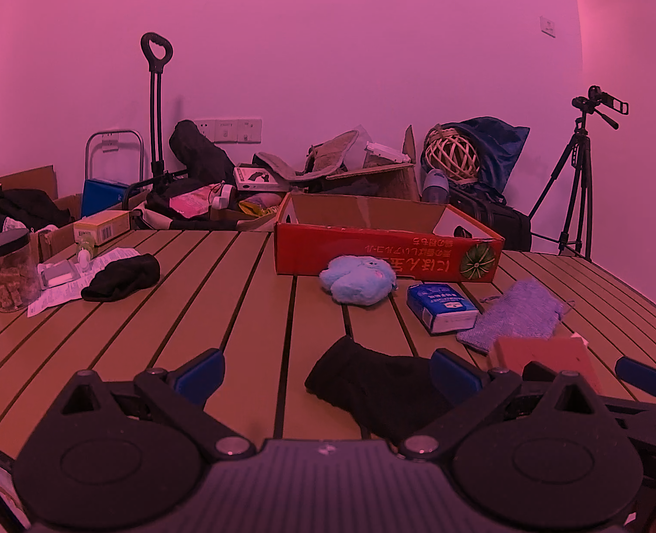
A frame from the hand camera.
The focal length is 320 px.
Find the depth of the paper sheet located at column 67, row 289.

33.0 centimetres from the camera.

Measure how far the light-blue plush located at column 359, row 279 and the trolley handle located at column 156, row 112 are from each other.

Roughly 88.7 centimetres in a straight line.

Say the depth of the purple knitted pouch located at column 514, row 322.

It's roughly 28.2 centimetres from the lens.

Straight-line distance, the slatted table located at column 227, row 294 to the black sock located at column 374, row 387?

My estimate is 22.7 centimetres.

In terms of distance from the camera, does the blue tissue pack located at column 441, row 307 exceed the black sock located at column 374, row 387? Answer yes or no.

yes

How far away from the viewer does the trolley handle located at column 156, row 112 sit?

Looks like 82.1 centimetres.

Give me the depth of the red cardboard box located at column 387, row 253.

Its depth is about 41.9 centimetres.

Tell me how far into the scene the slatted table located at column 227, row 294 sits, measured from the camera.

37.3 centimetres.

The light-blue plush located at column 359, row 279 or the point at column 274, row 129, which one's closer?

The nearer one is the light-blue plush located at column 359, row 279.

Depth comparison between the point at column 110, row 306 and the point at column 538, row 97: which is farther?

It's the point at column 538, row 97.

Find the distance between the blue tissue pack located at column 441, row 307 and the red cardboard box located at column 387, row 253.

That's roughly 12.7 centimetres.

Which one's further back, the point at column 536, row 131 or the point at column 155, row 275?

The farther one is the point at column 536, row 131.

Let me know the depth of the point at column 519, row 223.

Depth: 81.2 centimetres.

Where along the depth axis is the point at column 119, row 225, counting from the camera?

54.5 centimetres or so.

